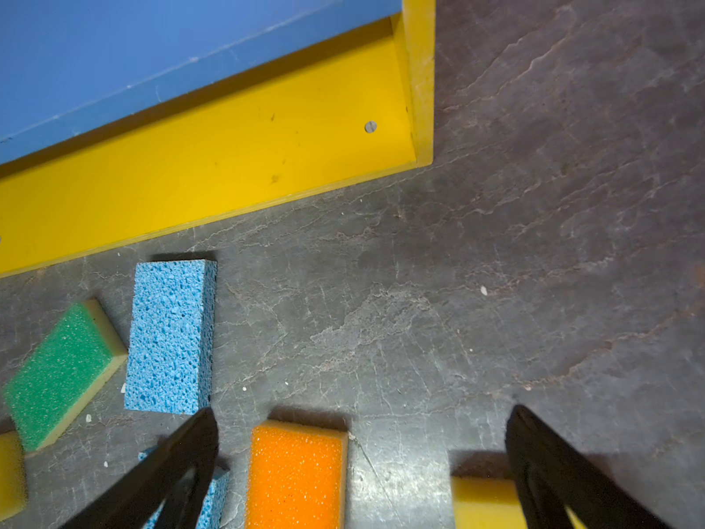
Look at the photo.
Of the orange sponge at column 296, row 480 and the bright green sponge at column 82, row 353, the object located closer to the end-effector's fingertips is the orange sponge.
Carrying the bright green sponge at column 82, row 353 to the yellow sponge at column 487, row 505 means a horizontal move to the right in the frame.
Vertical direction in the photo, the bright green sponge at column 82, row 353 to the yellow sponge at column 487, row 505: down.
